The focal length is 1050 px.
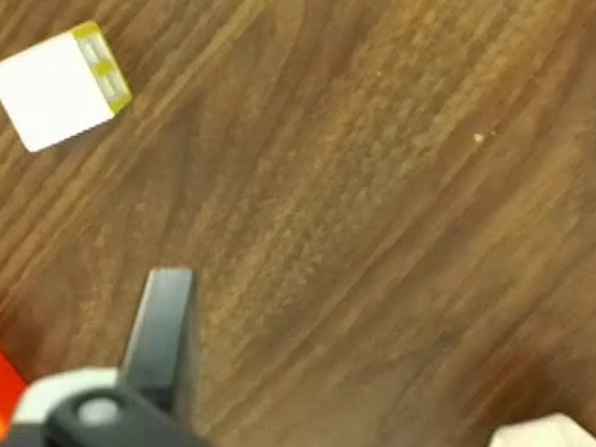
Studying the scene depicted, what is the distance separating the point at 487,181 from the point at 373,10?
7.0 cm

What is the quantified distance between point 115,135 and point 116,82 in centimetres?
2.4

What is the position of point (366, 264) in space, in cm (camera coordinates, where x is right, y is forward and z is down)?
(2.4, 37.2, 1.4)

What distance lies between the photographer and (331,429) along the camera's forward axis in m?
0.392

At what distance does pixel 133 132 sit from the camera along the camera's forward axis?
1.190 feet

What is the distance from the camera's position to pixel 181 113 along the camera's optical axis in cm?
35.9

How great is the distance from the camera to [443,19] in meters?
0.344

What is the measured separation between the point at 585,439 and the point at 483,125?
0.363ft

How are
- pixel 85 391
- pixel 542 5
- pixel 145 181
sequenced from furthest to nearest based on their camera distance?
pixel 145 181 > pixel 542 5 > pixel 85 391

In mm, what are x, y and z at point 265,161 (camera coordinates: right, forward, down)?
(-11, 363, -22)

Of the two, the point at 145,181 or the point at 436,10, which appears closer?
the point at 436,10

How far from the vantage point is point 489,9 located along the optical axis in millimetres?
342

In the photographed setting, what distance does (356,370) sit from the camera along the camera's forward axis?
38.4 centimetres

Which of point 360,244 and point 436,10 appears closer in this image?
point 436,10

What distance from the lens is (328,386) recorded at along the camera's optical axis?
38.7 centimetres

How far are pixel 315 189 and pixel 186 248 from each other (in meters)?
0.051

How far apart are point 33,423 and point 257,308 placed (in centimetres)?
25.8

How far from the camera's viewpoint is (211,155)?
0.363 metres

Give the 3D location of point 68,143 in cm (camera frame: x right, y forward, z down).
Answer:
(-8.0, 36.5, -2.8)

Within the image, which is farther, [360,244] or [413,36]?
[360,244]

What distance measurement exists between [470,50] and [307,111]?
58 mm

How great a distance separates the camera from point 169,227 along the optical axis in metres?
0.372

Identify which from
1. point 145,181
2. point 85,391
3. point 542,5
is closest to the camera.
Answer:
point 85,391
